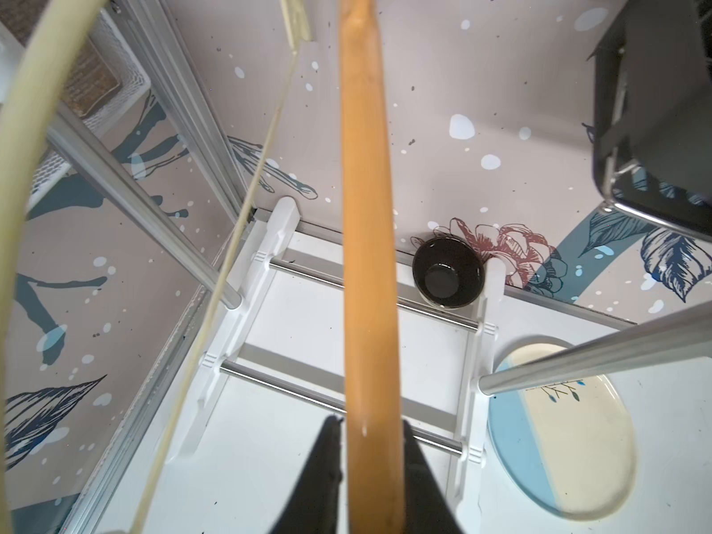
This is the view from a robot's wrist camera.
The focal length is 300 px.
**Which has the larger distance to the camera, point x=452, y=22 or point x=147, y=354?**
point x=147, y=354

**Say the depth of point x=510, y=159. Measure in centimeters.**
35.1 cm

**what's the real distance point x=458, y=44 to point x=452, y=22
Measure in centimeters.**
1.8 cm

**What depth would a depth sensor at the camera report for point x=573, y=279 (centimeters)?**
48.1 cm

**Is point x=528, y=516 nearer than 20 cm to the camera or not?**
no

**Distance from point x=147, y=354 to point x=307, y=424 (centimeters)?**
27.3 cm

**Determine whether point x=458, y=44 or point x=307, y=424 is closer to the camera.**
point x=458, y=44

